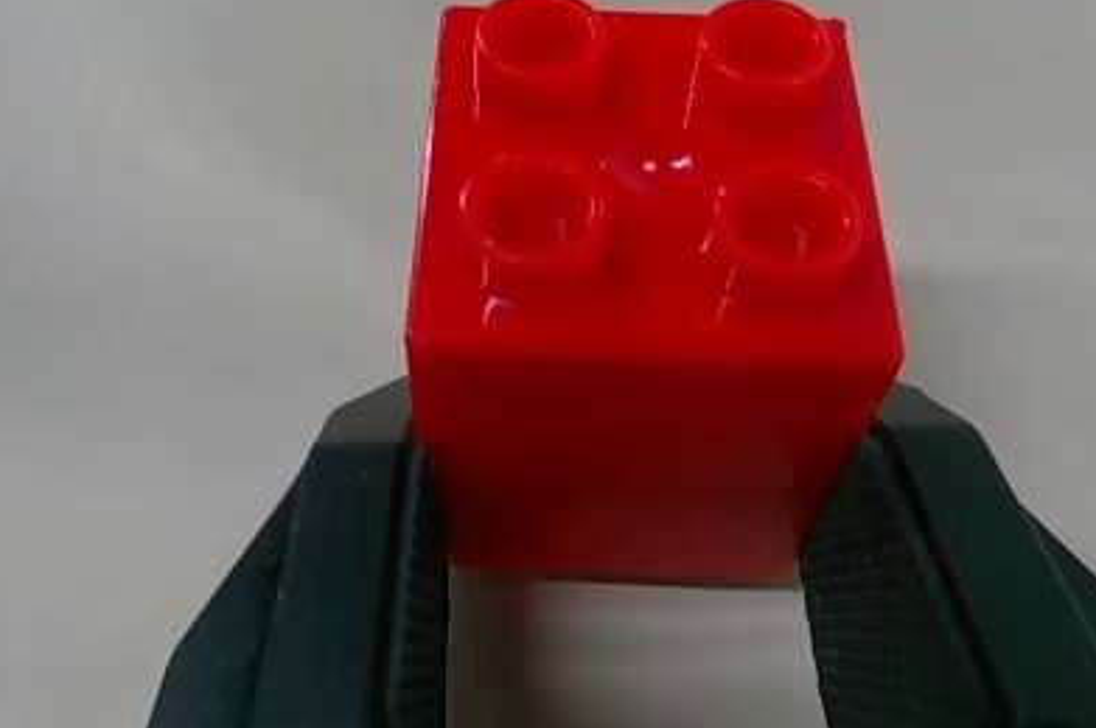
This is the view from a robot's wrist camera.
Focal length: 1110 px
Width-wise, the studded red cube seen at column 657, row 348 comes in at 1.2 inches.
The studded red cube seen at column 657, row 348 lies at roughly 2.7 inches from the camera.
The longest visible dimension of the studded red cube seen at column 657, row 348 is 1.8 inches.
